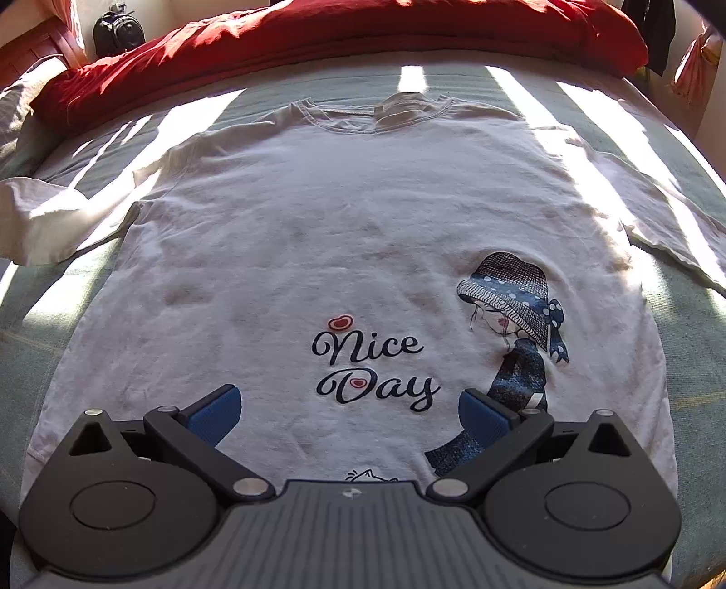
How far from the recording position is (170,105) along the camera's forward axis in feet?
1.79

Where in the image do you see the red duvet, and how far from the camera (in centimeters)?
[317, 41], 52.2 centimeters

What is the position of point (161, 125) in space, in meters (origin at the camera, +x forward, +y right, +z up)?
(0.482, -0.352, 0.344)

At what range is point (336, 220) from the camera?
0.25 metres

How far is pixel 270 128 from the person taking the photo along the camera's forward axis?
1.174 ft

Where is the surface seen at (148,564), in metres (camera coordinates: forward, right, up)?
(0.033, -0.030, -0.038)

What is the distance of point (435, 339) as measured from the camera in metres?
0.19

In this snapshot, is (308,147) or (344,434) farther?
(308,147)

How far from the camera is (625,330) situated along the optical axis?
168 mm

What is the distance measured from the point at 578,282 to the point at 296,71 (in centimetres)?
59.0

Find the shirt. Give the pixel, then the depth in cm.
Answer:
(317,226), 24.9 cm

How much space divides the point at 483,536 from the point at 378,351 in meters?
0.15

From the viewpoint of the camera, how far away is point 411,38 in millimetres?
503

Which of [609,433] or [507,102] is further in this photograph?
[507,102]

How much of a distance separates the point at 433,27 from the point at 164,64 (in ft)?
1.99

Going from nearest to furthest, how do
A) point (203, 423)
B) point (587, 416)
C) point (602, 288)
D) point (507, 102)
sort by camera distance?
point (203, 423), point (587, 416), point (602, 288), point (507, 102)

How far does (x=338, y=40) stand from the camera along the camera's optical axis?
0.52 meters

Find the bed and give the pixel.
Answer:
(694, 362)

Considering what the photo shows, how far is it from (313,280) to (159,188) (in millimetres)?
258

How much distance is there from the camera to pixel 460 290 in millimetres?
203
